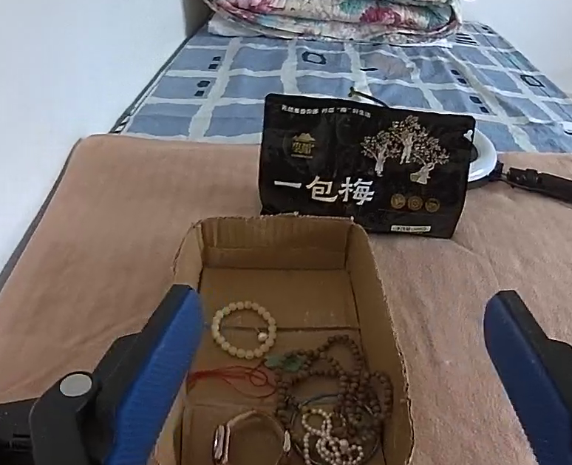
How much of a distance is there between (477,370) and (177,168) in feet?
1.480

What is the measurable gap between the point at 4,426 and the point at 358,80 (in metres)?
0.938

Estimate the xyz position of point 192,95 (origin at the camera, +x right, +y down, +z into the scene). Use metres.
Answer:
(-0.188, -0.263, 0.855)

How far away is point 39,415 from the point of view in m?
0.077

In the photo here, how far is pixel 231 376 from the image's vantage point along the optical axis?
0.376 m

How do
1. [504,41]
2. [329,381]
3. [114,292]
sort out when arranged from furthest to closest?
[504,41]
[114,292]
[329,381]

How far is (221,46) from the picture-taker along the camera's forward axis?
3.555 feet

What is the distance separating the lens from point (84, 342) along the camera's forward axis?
392mm

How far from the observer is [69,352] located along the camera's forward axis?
0.382 m

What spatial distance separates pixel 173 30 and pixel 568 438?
1154mm

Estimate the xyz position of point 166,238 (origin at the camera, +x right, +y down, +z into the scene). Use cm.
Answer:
(-13.6, 0.9, 50.9)

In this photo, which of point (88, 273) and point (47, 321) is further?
point (88, 273)

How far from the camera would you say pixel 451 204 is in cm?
49.4

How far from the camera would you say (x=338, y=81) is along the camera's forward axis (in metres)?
0.905

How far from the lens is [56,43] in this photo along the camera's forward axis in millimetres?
520

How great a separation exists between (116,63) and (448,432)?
2.448ft

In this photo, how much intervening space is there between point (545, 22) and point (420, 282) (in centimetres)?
162.2

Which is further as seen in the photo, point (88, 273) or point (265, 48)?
point (265, 48)

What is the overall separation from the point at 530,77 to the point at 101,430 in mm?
1277

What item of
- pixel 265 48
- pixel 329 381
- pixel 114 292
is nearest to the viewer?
pixel 329 381

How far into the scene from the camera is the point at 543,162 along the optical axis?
25.90 inches

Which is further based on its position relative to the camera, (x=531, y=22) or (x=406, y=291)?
(x=531, y=22)

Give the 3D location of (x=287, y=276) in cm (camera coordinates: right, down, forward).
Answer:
(0.2, 4.5, 46.7)
